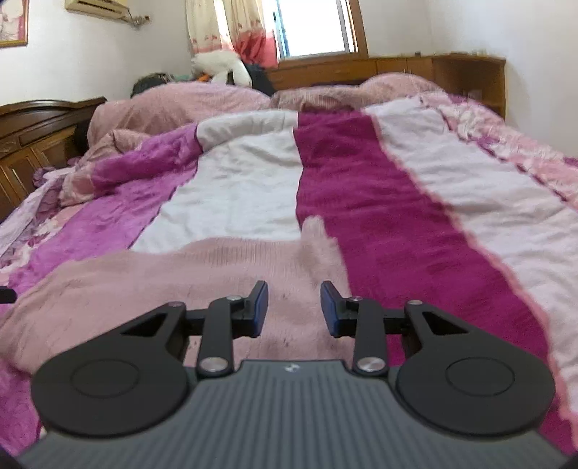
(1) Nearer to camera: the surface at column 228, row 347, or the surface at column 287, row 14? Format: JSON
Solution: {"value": "surface at column 228, row 347"}
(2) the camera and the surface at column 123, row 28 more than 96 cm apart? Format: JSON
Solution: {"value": true}
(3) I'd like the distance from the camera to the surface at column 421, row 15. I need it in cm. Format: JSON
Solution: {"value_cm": 193}
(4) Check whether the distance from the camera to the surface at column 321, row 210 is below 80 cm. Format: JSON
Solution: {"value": true}
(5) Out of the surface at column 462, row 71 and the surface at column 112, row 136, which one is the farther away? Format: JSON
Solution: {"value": "surface at column 462, row 71"}
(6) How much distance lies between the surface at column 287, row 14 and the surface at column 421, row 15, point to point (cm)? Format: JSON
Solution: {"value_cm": 142}
